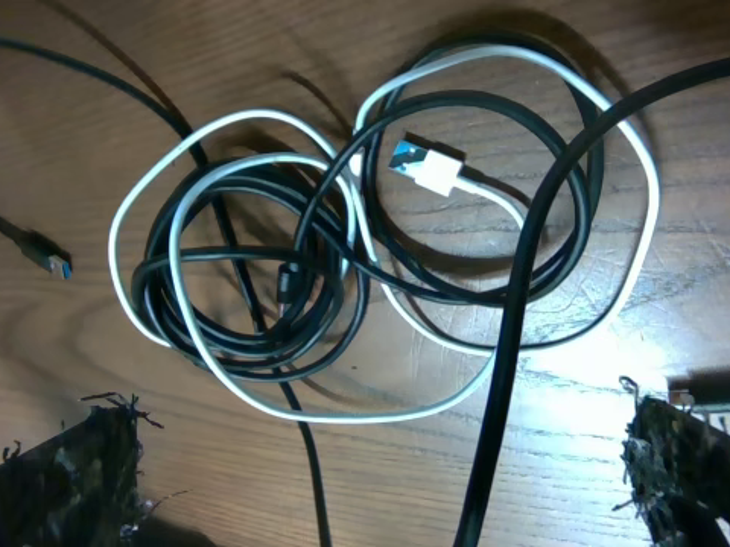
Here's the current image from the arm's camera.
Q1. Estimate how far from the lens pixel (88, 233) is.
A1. Somewhere near 29.3cm.

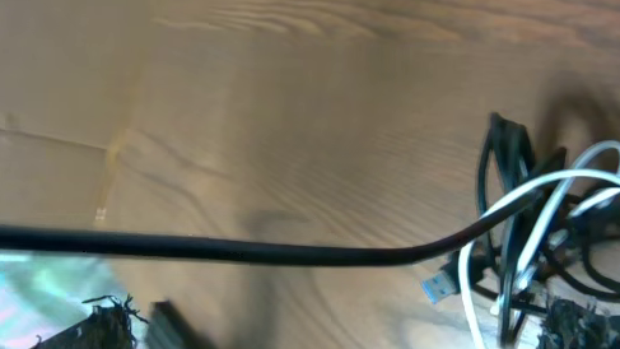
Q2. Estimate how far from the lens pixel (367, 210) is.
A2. Somewhere near 35.0cm.

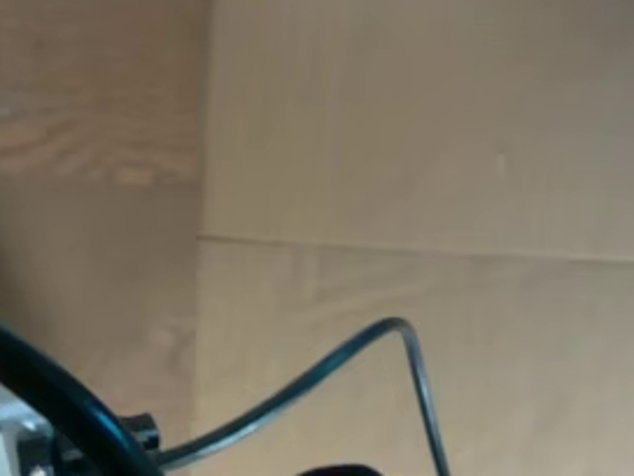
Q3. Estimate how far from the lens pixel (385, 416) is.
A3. Somewhere near 95.9cm.

